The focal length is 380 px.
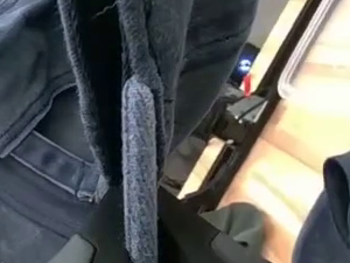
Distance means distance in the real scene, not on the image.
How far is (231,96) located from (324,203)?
476 mm

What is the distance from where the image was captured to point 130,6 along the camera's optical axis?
0.08 meters

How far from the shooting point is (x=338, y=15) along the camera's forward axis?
755mm

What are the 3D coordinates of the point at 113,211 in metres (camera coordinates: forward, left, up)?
(0.085, 0.014, -0.018)

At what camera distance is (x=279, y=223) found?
0.64m

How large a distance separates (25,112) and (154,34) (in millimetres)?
98

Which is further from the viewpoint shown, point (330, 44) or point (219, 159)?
point (219, 159)

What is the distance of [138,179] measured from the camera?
7.4cm

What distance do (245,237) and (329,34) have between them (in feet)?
1.32

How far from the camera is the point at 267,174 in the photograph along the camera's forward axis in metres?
0.72

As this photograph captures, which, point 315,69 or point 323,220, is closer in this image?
point 323,220

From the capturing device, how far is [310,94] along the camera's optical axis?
72.3 centimetres

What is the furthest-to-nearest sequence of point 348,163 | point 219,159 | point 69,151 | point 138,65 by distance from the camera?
point 219,159, point 348,163, point 69,151, point 138,65

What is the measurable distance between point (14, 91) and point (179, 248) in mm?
117

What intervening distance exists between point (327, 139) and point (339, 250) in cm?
20.4

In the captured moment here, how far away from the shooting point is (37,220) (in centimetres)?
15.5

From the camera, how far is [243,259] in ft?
0.23

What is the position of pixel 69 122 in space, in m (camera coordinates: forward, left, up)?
(0.164, 0.047, 0.004)

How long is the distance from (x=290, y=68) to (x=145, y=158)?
758 millimetres

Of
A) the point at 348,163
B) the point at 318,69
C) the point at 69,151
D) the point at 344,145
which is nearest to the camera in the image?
the point at 69,151

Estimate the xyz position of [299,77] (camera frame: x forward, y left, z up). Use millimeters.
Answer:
(774, -229, 101)

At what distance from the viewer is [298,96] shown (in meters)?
0.75

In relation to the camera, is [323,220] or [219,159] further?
[219,159]
